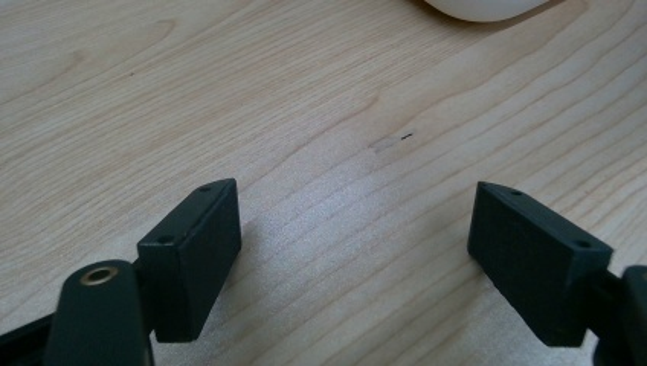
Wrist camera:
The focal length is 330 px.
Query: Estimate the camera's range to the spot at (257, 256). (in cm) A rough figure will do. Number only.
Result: 10
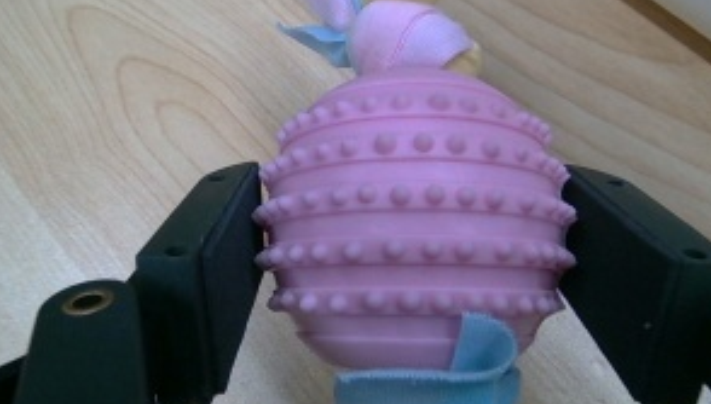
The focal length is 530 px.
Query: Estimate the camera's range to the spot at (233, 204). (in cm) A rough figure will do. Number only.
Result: 9
